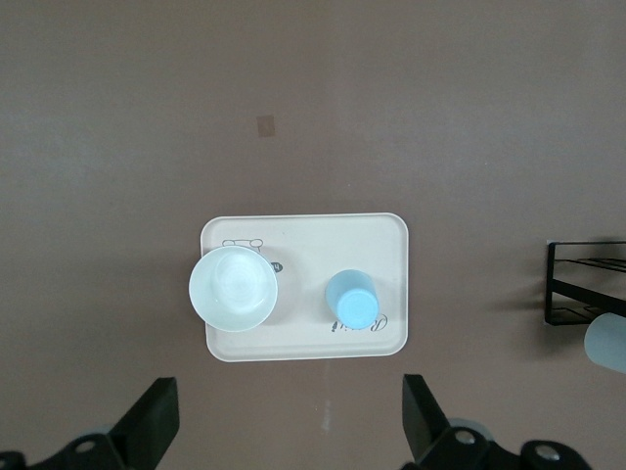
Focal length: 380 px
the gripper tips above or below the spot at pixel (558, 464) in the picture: above
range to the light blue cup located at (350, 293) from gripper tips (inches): 12.9
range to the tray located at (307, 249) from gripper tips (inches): 16.0
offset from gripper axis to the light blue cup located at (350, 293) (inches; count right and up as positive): (2.1, -1.4)
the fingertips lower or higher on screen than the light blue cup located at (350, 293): lower
